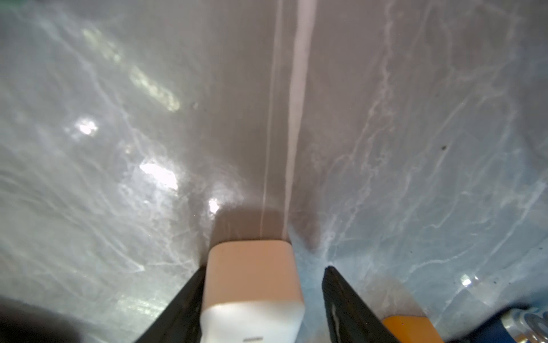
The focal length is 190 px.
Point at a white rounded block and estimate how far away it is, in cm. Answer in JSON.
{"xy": [254, 303], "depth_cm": 6.9}
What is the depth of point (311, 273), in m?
0.107
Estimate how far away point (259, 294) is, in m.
0.071
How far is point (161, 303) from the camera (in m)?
0.104
